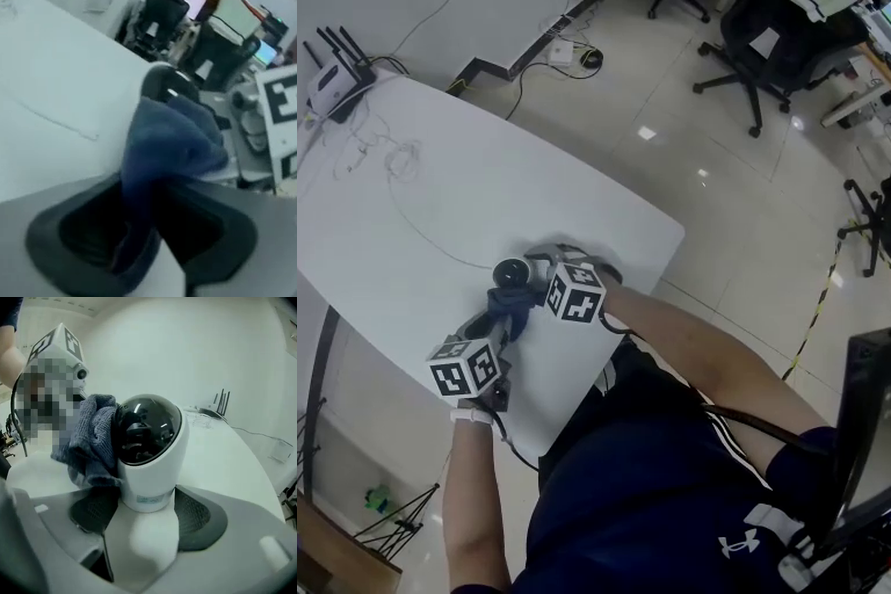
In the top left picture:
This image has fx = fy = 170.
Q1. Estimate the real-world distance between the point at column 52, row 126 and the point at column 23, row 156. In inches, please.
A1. It's about 2 inches.

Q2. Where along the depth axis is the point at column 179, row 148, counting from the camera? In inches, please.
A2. It's 4 inches away.

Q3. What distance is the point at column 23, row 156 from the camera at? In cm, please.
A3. The point at column 23, row 156 sits about 13 centimeters away.

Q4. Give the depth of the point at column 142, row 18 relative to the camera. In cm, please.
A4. About 148 centimeters from the camera.

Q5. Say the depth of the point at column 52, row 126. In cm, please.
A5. That's 17 centimeters.

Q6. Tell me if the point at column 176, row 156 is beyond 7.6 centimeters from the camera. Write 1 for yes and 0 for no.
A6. 1

